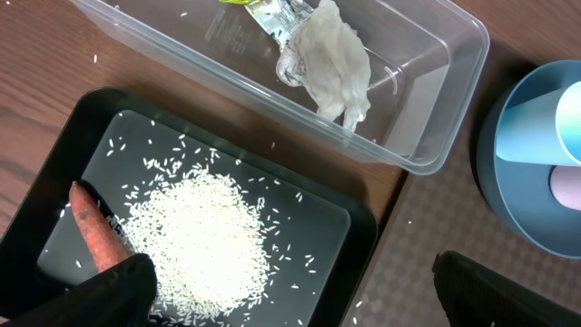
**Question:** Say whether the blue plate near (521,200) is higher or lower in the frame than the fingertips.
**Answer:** Higher.

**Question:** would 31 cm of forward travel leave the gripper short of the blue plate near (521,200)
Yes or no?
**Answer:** No.

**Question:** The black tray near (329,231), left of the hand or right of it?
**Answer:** Right.

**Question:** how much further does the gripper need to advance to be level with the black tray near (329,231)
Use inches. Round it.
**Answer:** 7 in.

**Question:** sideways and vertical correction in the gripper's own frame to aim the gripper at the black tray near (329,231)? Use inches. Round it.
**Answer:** Right 1 in and down 5 in.

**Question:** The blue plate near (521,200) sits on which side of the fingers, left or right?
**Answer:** Right.

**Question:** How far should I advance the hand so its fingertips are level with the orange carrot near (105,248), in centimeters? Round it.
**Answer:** 12 cm.

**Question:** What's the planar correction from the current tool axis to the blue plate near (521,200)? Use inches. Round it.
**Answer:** Right 10 in and down 4 in.

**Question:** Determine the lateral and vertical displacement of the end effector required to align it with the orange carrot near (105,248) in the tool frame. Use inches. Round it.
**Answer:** Left 6 in and down 4 in.

